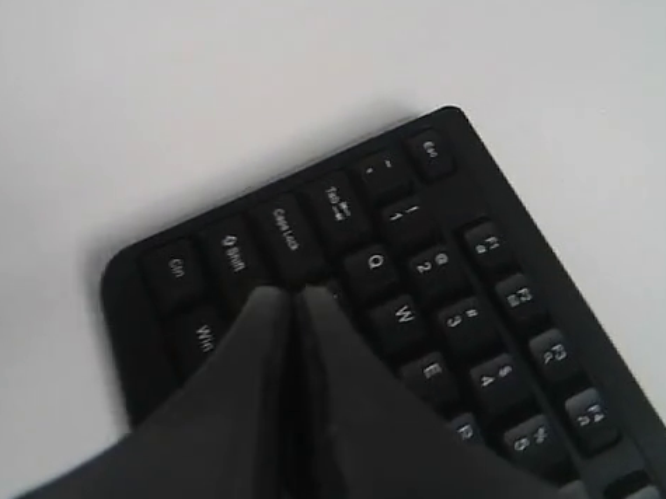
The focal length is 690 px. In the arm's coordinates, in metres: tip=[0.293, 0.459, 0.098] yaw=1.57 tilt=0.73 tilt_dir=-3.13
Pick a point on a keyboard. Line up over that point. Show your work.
Keyboard: pixel (466, 292)
Going straight down, the gripper lands at: (283, 410)
Gap right in the image ≈ 0.058 m
Gap up in the image ≈ 0.035 m
Image right, in the arm's axes = (cos(yaw), sin(yaw)) = (cos(1.57), sin(1.57)) = (0.001, 1.000)
Image up, in the arm's axes = (-sin(yaw), cos(yaw)) = (-1.000, 0.001)
Move = gap right × image right + gap up × image up = 0.058 × (0.001, 1.000) + 0.035 × (-1.000, 0.001) = (-0.035, 0.058) m
Target = tip + move = (0.293, 0.459) + (-0.035, 0.058) = (0.258, 0.517) m
Length of the move = √((-0.035)² + 0.058²) = 0.068 m
Lined up already (within 0.02 m)? 0.068 ≥ 0.02, so no
